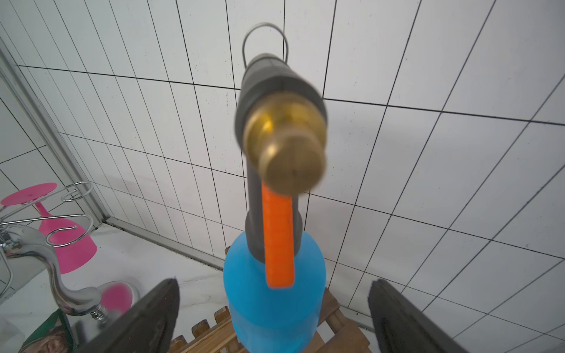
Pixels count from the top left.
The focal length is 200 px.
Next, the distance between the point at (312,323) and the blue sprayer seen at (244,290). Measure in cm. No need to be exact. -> 6
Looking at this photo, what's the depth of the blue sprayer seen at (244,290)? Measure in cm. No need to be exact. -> 15
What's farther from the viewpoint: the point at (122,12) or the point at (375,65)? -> point at (122,12)
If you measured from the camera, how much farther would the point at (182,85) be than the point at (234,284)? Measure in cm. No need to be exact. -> 18
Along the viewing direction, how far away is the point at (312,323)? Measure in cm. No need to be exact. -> 16
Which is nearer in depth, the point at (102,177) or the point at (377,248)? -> point at (377,248)
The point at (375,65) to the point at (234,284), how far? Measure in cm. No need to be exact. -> 26
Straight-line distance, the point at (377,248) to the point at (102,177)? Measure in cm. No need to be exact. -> 78
